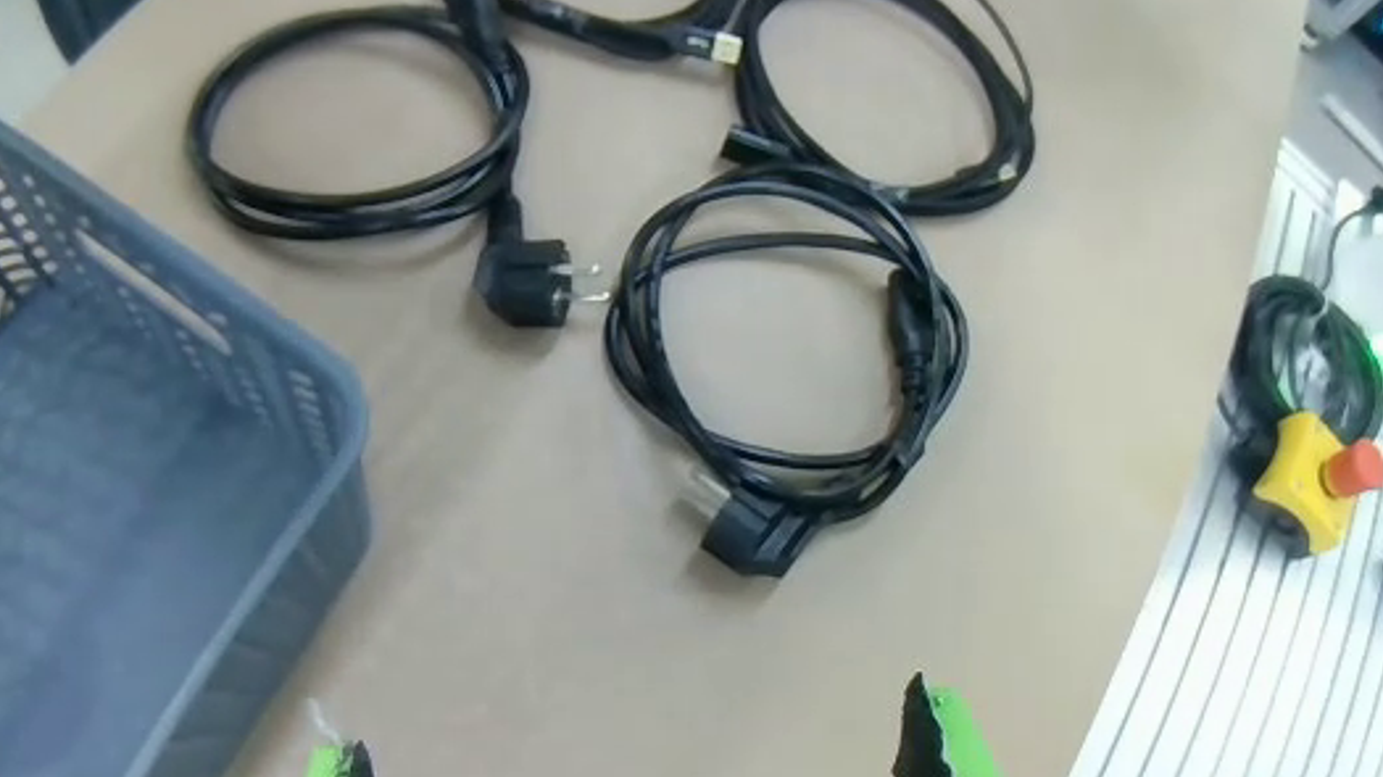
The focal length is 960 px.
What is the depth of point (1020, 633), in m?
0.407
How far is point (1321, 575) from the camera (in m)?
0.618
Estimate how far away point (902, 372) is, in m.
0.418
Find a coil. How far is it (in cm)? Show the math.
Pixel: (794, 364)
Endpoints: (678, 200), (908, 475)
Size in pixels = sqrt((908 - 678)^2 + (475 - 200)^2) = 359 px
Real size ≈ 15.8 cm
Distance from the camera = focal length * real size / size in pixels = 960 * 15.8 / 359 = 42.3 cm
